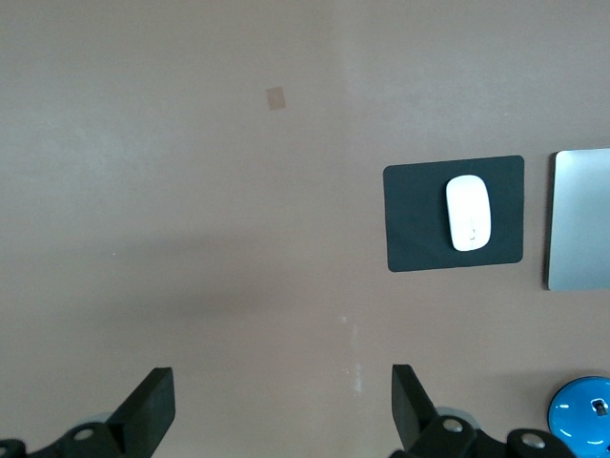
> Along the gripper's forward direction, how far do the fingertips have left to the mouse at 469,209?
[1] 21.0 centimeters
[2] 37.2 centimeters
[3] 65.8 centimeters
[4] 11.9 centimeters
2
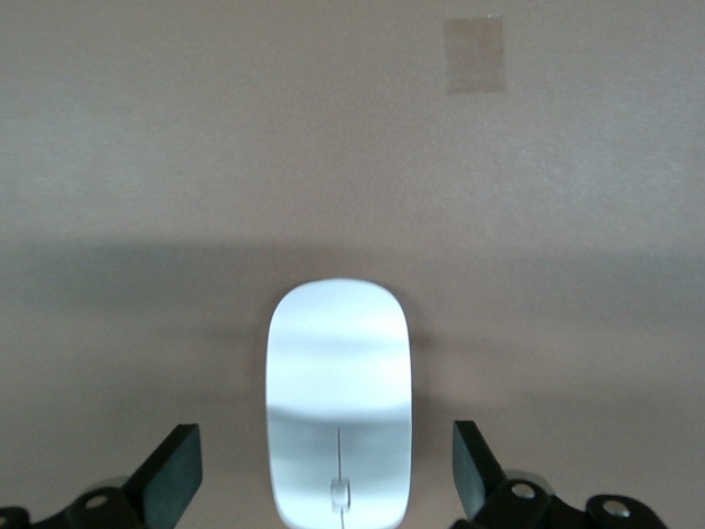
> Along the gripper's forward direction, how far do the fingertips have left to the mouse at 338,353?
1.2 centimeters
